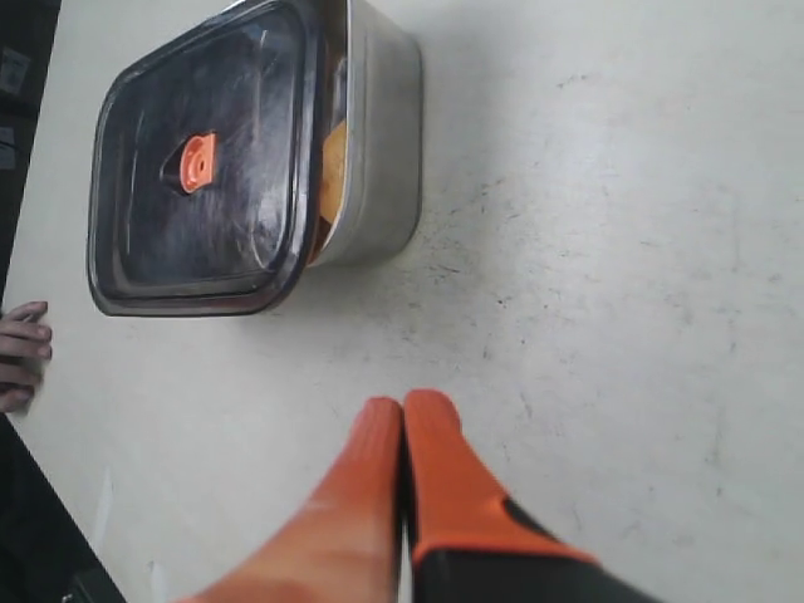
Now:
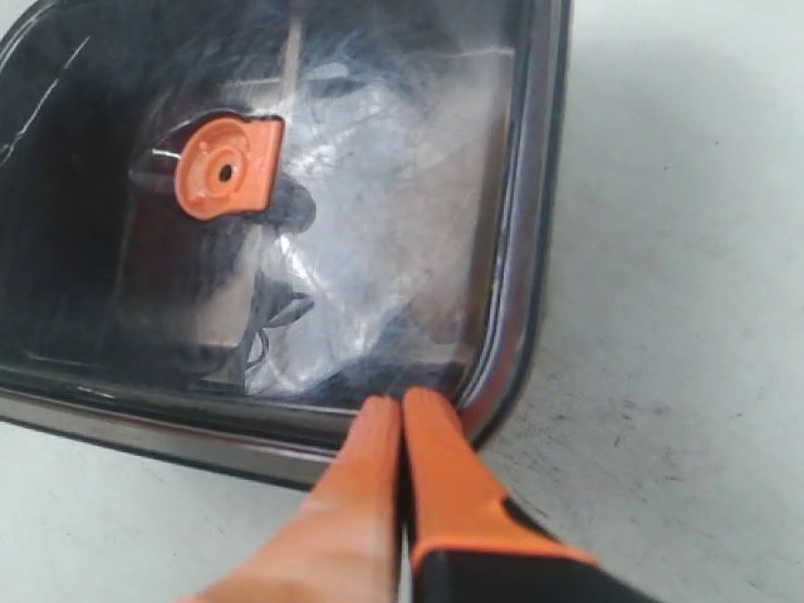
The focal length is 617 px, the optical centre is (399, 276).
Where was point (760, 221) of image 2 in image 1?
[527, 44]
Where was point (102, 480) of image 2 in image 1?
[238, 368]
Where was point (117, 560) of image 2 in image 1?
[255, 411]
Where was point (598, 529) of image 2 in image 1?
[483, 265]
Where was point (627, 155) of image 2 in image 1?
[455, 39]
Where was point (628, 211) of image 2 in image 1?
[462, 72]
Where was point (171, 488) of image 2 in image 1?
[272, 354]
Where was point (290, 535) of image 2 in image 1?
on the gripper
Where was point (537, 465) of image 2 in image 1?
[447, 244]
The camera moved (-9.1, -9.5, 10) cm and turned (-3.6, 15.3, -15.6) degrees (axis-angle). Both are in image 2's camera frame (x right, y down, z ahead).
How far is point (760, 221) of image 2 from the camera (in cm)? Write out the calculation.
Match in image 1: (527, 44)
Lens distortion: small
With the camera's turn undone = (527, 44) rotated by (3.6, -15.3, 15.6) degrees = (426, 28)
Parallax in x = 426 - 760 = -334 px
Pixels from centre = 426 - 399 = 27 px
Depth = (focal length × move right - pixels from centre × move ahead) / parallax = (617 × (-9.1) - 27 × 10) / (-334) = (-5614.7 - 270) / (-334) = -5884.7 / (-334) = 17.6 cm
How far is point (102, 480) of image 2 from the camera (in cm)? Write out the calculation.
Match in image 1: (238, 368)
Lens distortion: small
With the camera's turn undone = (238, 368) rotated by (3.6, -15.3, 15.6) degrees = (31, 262)
Parallax in y = 262 - 480 = -218 px
Pixels from centre = 262 - 276 = -14 px
Depth = (focal length × move down - pixels from centre × move ahead) / parallax = (617 × (-9.5) - (-14) × 10) / (-218) = (-5861.5 - (-140)) / (-218) = -5721.5 / (-218) = 26.2 cm
